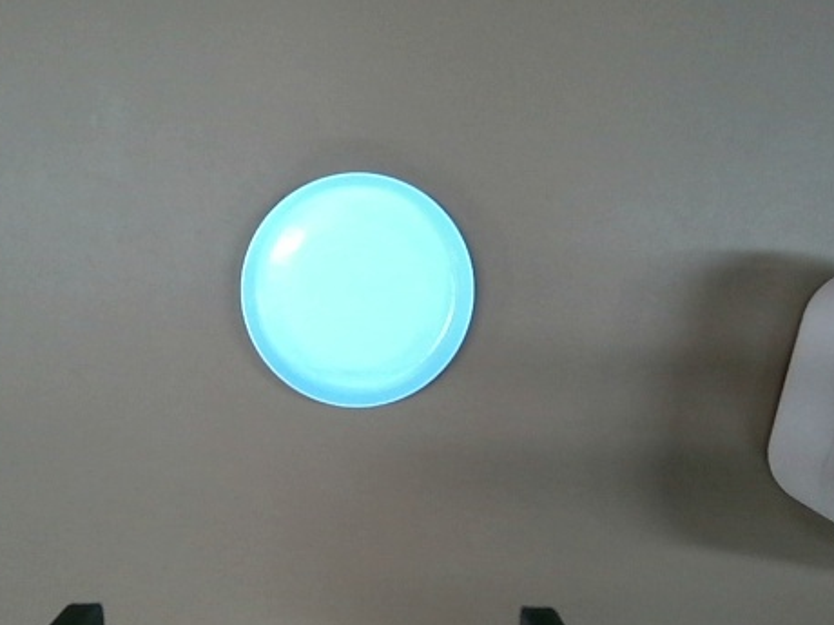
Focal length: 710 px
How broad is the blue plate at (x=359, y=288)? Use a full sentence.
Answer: The real width of the blue plate at (x=359, y=288) is roughly 187 mm.
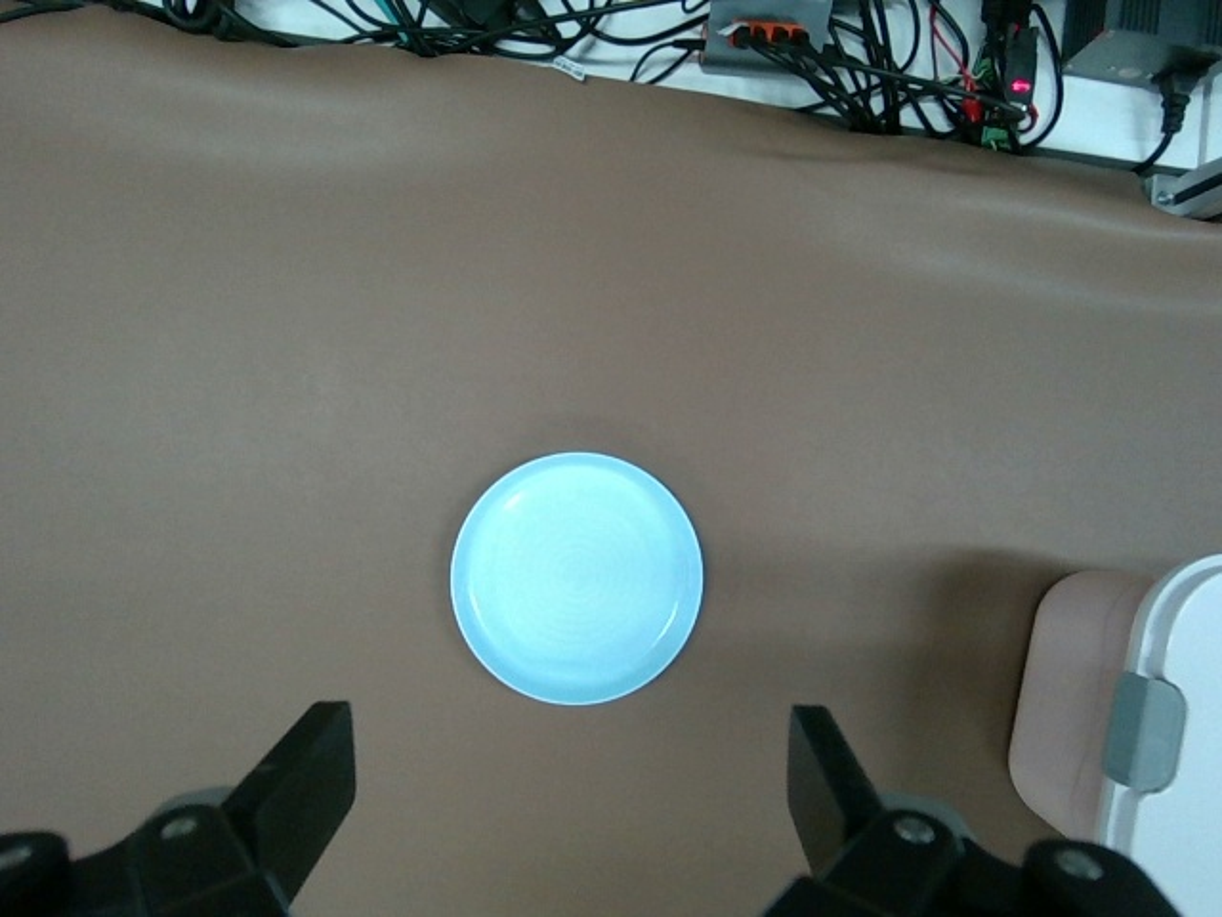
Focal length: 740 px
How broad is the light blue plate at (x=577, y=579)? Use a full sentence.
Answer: The real width of the light blue plate at (x=577, y=579) is roughly 188 mm.
